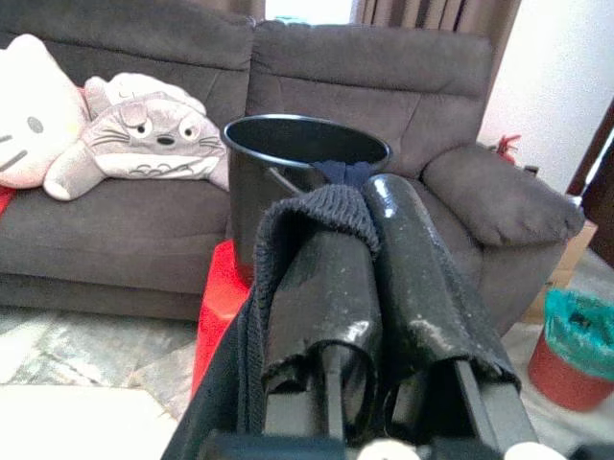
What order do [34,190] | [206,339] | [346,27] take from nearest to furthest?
1. [206,339]
2. [34,190]
3. [346,27]

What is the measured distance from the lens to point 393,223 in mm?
69

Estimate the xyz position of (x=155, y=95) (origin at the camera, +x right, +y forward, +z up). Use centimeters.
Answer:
(-38.9, 99.5, 32.8)

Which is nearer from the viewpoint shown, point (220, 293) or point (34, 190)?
point (220, 293)

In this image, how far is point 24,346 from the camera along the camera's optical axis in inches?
41.28

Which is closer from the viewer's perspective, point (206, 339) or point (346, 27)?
point (206, 339)

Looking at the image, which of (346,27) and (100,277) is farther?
(346,27)

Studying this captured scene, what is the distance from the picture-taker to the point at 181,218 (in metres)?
0.95

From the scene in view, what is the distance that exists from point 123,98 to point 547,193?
1155 mm

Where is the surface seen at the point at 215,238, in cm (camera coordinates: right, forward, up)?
(-22.5, 94.5, -3.6)

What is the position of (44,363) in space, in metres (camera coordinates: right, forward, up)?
(-0.685, 1.008, -0.365)

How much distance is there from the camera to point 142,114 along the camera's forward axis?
0.95 meters

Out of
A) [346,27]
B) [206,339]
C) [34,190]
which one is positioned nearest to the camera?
[206,339]

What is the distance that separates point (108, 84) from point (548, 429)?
4.900 ft

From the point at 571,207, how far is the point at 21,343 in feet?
4.88

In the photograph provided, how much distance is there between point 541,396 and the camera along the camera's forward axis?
1.11m

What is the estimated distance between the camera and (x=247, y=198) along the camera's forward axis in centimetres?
61.4

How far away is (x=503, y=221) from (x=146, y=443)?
980 mm

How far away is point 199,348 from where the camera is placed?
708 mm

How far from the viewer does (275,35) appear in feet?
4.29

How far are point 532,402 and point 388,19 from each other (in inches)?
53.57

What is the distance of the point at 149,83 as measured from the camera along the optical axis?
1.10 meters

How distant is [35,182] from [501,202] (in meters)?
1.12
